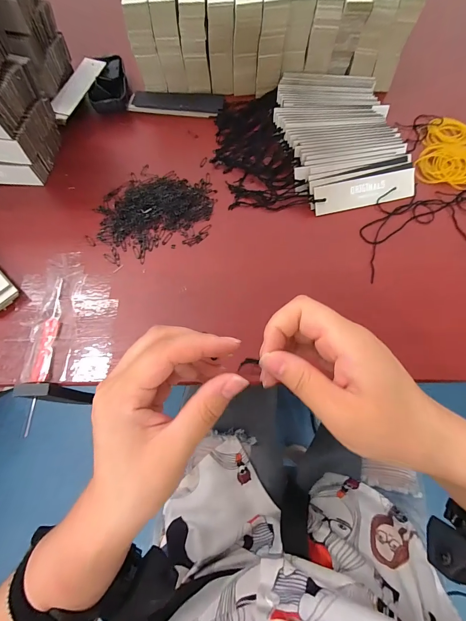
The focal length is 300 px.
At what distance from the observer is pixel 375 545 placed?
36.9 centimetres

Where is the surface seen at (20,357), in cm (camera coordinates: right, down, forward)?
(-21.0, 4.7, 29.8)

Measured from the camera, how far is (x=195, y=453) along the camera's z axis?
41.6 centimetres

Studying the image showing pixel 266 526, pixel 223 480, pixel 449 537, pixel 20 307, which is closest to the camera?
pixel 449 537

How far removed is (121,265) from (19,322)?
118 mm

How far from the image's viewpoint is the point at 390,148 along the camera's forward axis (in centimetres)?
36.9

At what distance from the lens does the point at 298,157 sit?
1.232 feet

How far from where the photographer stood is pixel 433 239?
0.351 m

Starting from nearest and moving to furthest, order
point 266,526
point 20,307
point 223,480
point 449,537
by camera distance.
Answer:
point 449,537
point 20,307
point 266,526
point 223,480

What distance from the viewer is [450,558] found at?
204 millimetres

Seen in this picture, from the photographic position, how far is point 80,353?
0.299 meters

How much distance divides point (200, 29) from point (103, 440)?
48.6cm

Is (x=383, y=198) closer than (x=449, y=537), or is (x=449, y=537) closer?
(x=449, y=537)

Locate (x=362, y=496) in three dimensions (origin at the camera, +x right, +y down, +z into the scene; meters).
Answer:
(0.172, 0.247, 0.401)

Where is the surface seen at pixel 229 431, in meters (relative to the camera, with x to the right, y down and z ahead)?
(-0.006, 0.170, 0.427)

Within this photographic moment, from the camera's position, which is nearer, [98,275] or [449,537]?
[449,537]

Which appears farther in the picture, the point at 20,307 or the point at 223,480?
the point at 223,480

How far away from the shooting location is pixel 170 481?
6.71 inches

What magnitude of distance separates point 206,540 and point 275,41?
0.630 metres

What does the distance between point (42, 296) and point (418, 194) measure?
456mm

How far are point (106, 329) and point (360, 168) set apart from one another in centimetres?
34.3

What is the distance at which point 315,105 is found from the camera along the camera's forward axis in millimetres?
405
